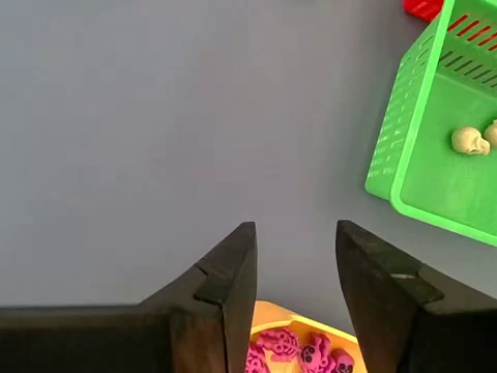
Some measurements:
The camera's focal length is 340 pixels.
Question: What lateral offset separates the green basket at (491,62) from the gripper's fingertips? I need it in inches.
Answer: 4.8 right

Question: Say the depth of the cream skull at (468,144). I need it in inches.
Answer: 8.0

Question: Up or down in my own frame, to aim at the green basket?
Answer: up

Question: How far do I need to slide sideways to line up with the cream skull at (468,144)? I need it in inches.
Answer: 4.5 right

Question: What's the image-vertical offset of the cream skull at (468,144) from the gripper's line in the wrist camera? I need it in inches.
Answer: 0.4 up

